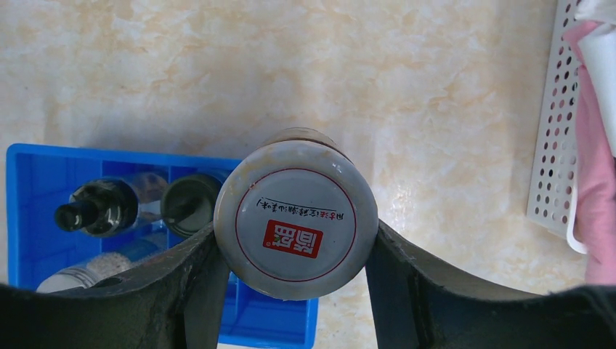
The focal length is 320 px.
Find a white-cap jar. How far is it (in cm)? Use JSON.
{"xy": [296, 216], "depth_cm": 11.4}
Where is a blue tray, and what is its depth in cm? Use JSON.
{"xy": [266, 323], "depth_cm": 36.2}
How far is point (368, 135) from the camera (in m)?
0.388
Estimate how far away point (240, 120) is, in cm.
39.9
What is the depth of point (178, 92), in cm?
40.2
